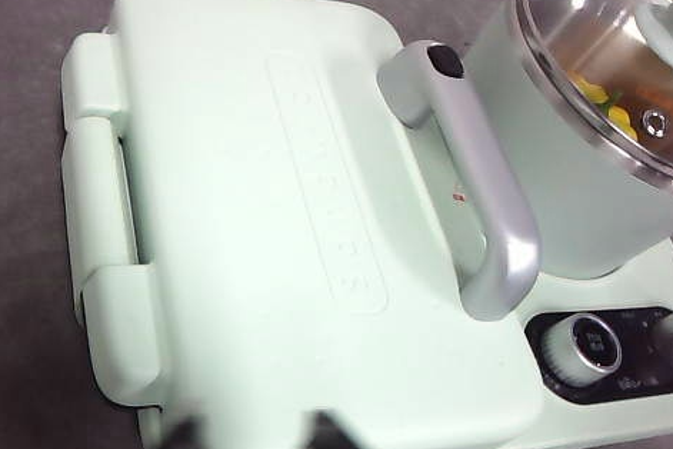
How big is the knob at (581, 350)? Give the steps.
Real size ≈ 3.3 cm
Opposite edges: (563, 319), (599, 379)
Size in the image = √((599 − 563)² + (379 − 319)²) = 70 px
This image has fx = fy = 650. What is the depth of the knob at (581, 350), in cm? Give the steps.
Depth = focal length × real size / size in the image = 650 × 3.3 / 70 = 30.6 cm
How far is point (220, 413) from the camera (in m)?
0.227
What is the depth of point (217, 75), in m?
0.308
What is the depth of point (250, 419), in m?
0.229
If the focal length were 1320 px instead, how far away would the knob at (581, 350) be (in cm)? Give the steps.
Depth = focal length × real size / size in the image = 1320 × 3.3 / 70 = 62.2 cm
